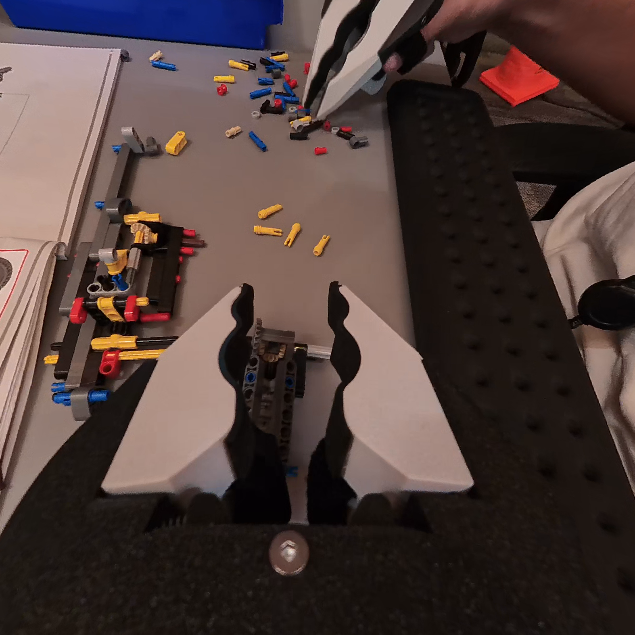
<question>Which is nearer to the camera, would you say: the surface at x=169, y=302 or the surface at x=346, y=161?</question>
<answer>the surface at x=169, y=302</answer>
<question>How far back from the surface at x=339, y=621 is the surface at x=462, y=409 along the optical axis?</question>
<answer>about 40 millimeters</answer>
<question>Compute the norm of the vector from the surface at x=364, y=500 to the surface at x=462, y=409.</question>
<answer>about 36 millimeters</answer>
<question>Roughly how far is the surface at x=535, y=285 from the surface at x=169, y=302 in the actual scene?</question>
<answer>about 236 millimeters</answer>
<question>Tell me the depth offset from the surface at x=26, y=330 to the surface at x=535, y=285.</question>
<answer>about 61 millimeters</answer>
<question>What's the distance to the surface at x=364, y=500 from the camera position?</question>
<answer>about 60 millimeters</answer>
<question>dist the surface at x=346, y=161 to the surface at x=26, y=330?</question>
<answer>about 270 millimeters</answer>
